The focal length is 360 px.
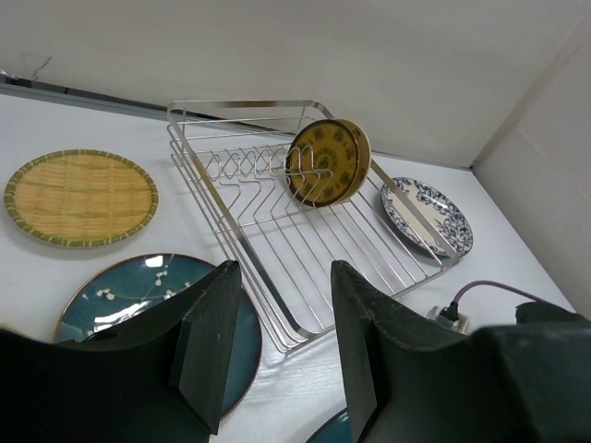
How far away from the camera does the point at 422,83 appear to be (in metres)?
0.799

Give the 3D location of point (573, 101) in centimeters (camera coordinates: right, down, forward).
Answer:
(62.5, -28.5, 81.0)

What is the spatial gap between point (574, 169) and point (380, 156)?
16.94 inches

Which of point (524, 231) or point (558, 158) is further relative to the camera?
point (524, 231)

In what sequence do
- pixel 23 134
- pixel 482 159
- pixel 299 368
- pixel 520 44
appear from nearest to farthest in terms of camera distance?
pixel 299 368
pixel 23 134
pixel 520 44
pixel 482 159

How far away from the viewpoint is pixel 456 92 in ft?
2.764

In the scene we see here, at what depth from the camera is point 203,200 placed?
0.575 metres

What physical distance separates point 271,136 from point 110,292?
472 mm

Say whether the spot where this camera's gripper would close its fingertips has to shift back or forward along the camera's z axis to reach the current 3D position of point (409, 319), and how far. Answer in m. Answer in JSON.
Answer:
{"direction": "back", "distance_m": 0.066}

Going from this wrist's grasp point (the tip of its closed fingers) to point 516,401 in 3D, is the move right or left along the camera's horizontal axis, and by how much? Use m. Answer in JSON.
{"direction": "right", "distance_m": 0.024}

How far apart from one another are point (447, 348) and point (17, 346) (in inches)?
1.83

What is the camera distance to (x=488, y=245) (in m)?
0.790

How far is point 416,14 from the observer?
0.678 metres

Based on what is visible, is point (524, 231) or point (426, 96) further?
point (524, 231)

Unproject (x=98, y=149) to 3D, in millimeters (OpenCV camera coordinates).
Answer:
(-317, -123, 569)

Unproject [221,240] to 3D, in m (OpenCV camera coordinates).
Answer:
(-0.115, 0.020, 0.540)

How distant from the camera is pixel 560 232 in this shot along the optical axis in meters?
0.824

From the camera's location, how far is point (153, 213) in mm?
508

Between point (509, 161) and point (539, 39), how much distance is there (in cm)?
29.7

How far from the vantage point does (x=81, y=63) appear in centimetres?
60.7

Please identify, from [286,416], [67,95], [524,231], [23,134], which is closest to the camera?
[286,416]

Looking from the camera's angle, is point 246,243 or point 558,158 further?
point 558,158

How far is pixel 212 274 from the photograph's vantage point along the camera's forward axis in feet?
0.409

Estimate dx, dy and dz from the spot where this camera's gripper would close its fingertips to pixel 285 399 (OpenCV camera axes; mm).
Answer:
(-9, 187, 273)

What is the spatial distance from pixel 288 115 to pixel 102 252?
0.482m

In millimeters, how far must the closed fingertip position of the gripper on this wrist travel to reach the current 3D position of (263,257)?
402

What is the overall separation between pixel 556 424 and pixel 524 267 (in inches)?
35.44
